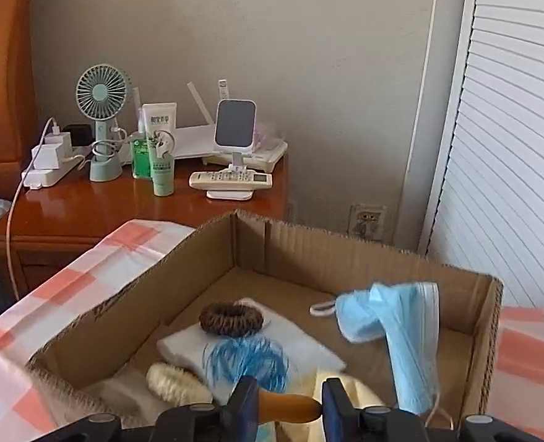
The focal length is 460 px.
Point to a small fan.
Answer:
[101,118]

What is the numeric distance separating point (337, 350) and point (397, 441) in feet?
0.95

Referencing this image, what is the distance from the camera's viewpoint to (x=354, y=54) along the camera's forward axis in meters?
0.91

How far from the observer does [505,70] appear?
66.4 centimetres

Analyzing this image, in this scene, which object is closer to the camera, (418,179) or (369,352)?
(369,352)

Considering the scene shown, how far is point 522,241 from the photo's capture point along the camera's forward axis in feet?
1.95

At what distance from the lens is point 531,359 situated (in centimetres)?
35.5

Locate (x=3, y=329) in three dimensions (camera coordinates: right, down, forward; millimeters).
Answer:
(-254, 94, 372)

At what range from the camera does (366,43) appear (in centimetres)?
89.9

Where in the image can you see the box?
(486,347)

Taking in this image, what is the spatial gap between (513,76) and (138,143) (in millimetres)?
637

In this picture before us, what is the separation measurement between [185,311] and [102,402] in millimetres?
127

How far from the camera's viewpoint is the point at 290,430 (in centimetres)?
27.2

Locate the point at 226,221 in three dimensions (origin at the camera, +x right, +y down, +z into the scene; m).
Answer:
(-0.042, 0.000, 0.430)

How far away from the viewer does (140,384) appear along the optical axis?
0.987 ft

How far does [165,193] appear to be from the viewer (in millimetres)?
760

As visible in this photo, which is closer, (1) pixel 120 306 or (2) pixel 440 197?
(1) pixel 120 306

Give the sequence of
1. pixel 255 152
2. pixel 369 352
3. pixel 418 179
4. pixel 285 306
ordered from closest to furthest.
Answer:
pixel 369 352
pixel 285 306
pixel 255 152
pixel 418 179

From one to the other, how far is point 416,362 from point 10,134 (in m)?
0.81

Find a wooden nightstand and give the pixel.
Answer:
(132,211)
